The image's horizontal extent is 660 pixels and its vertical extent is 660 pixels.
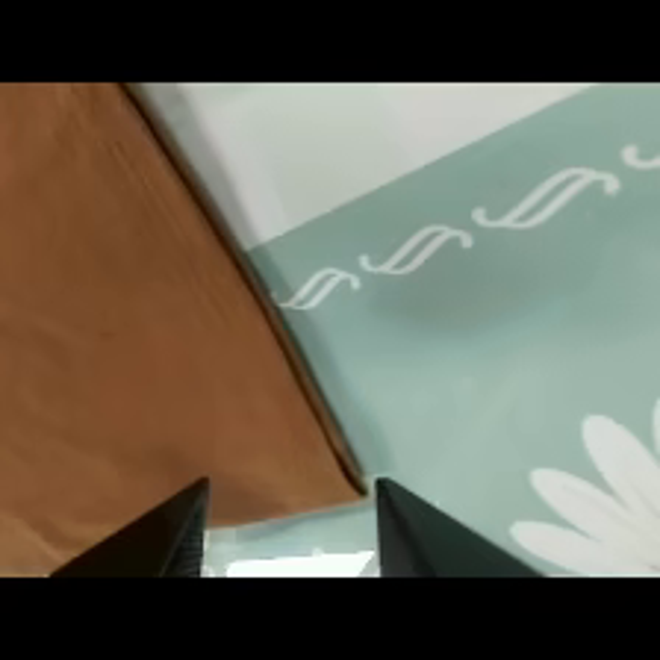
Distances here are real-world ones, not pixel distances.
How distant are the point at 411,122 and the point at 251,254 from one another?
6.8 centimetres

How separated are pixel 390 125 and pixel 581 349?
77mm

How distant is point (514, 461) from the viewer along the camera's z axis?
20.3 centimetres

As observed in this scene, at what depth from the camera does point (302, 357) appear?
0.227 meters

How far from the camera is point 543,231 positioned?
0.168m

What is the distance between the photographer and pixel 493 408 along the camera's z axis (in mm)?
198

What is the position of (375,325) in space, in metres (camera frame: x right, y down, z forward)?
(0.027, -0.013, 0.207)

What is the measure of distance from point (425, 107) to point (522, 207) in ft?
0.116

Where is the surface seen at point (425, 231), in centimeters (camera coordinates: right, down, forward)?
(3.8, -3.7, 18.5)

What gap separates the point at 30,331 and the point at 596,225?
0.226 metres

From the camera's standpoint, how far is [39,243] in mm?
263

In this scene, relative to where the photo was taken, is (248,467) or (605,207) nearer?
(605,207)

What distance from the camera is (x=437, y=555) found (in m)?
0.144

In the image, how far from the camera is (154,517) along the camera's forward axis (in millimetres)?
162

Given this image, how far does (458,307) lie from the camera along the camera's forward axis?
0.624 feet

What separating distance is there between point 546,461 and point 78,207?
18.0cm

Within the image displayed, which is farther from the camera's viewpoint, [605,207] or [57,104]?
[57,104]

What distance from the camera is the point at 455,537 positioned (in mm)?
150

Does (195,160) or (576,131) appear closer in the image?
(576,131)

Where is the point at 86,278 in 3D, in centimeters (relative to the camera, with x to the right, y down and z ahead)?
(-7.7, -3.4, 26.0)

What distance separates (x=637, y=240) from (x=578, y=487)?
0.244 ft
